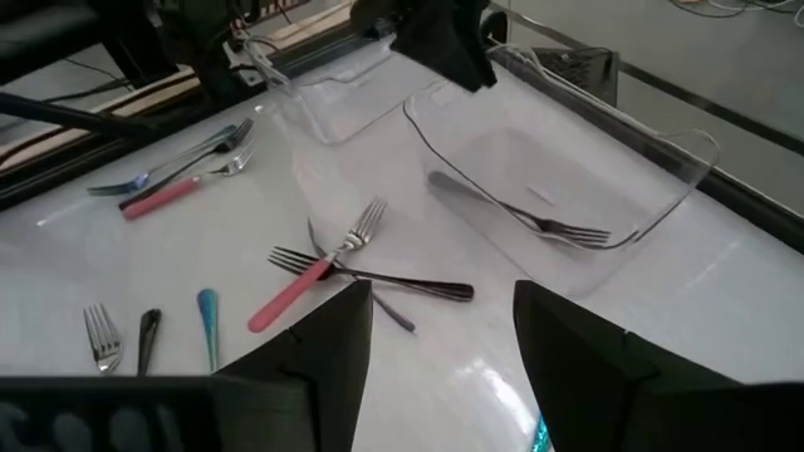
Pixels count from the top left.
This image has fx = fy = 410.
The silver fork at (361, 232) within 60 cm of the fingers' ends? Yes or no?
Answer: Yes.
